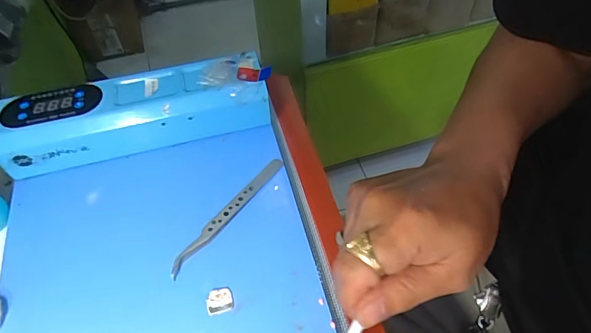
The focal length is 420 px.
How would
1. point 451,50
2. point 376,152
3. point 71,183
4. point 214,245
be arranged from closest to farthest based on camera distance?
point 214,245 → point 71,183 → point 451,50 → point 376,152

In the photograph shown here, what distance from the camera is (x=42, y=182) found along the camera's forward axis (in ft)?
1.079

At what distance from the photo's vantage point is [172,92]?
327 millimetres

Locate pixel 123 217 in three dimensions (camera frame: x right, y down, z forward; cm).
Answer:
(-13.0, 3.8, 31.5)

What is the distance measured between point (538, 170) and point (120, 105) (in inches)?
14.78

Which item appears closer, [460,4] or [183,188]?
[183,188]

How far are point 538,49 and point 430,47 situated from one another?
69.1cm

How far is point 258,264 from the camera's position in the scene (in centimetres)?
28.7

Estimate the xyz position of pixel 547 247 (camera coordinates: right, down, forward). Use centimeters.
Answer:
(23.8, 7.7, 39.4)

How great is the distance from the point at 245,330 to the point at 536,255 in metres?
0.294

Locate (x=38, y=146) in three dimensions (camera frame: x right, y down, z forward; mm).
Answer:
(-192, -15, 312)

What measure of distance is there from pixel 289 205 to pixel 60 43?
1.378 meters

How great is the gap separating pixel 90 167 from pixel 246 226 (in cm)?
14.0

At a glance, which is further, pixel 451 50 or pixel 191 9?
pixel 191 9

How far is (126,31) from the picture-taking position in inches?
64.42

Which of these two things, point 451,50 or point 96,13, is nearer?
point 451,50

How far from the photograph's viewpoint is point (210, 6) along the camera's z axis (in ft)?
6.617

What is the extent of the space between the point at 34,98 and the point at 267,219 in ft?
0.673

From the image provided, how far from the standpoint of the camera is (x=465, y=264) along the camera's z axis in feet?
0.751

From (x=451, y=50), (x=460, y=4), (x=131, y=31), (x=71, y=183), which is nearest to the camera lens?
(x=71, y=183)

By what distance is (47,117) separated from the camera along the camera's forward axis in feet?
1.027

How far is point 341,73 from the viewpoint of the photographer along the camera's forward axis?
97.7cm

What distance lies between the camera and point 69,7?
1.539m
